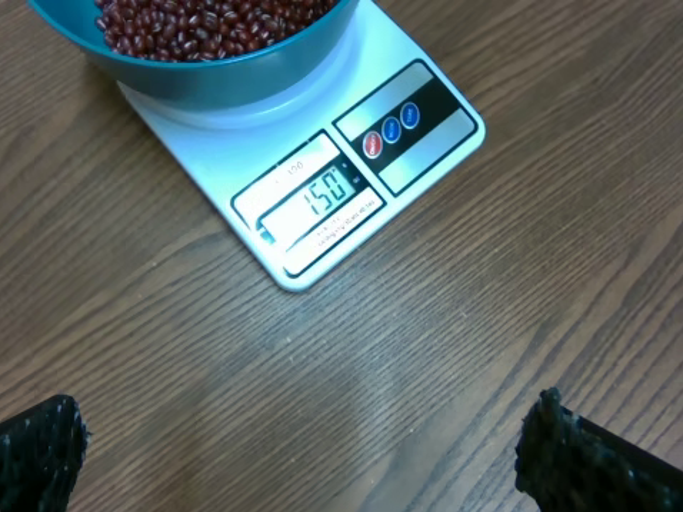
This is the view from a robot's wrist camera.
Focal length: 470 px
Judging from the image, the display near column 329, row 190 is about 52 millimeters long.
Of the blue bowl and the display near column 329, row 190, the one nearer the lens is the blue bowl.
A gripper closing on the display near column 329, row 190 needs an opening of about 20 millimeters.
In this image, the depth of the white scale is roughly 257 millimeters.
